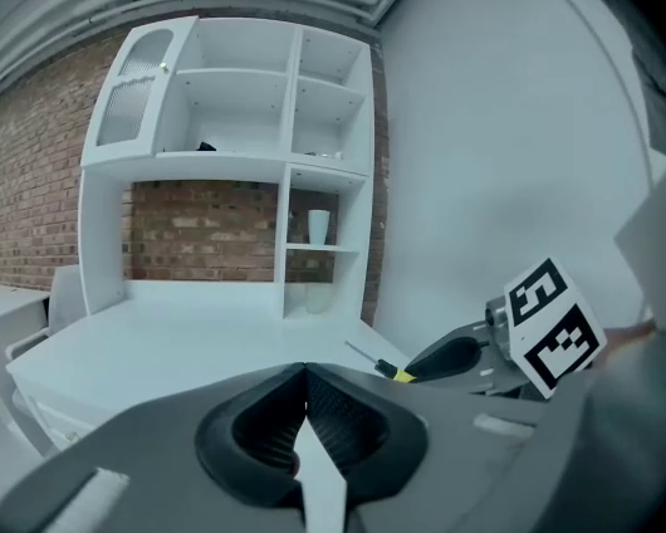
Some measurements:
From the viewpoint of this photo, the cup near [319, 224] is 68.3 cm away.
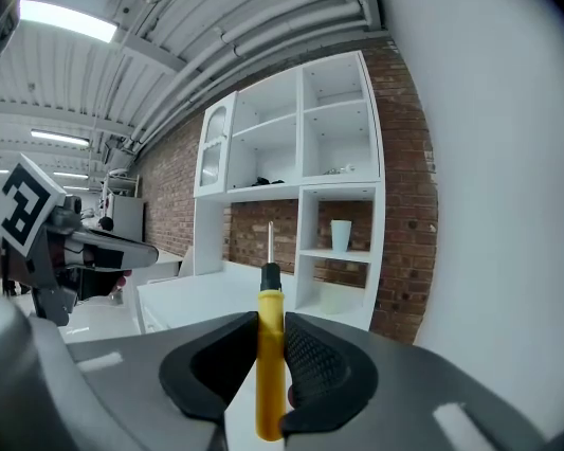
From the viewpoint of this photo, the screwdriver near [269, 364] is 8.6 cm away.
